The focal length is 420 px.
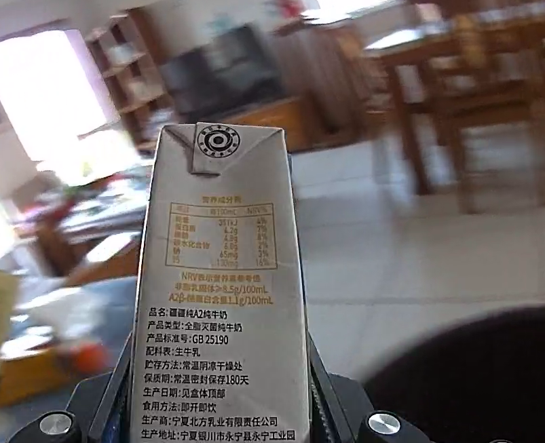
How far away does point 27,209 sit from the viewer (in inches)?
142.22

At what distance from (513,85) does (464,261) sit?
84.7cm

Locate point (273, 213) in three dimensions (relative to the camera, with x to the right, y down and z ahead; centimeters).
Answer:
(0.0, -0.2, 12.2)

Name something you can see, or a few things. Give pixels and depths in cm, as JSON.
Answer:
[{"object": "grey printed milk carton", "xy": [218, 369], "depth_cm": 9.4}]

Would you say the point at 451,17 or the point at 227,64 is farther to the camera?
the point at 227,64

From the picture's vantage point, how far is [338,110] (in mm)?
3690

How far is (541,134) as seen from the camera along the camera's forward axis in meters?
1.66

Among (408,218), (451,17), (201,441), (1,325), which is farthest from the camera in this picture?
(408,218)

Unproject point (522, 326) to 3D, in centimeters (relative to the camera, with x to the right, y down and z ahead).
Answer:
(19.4, 7.5, 27.4)

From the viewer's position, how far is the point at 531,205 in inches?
69.69

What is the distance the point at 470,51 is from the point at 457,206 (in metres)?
0.81

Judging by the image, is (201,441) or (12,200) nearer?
(201,441)

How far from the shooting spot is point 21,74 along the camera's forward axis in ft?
12.70

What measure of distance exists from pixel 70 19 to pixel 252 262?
5647mm

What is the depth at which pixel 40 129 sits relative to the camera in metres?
4.01

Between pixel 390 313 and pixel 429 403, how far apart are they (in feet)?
4.36

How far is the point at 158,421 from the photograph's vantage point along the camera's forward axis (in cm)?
8.5

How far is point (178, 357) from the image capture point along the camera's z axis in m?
0.10
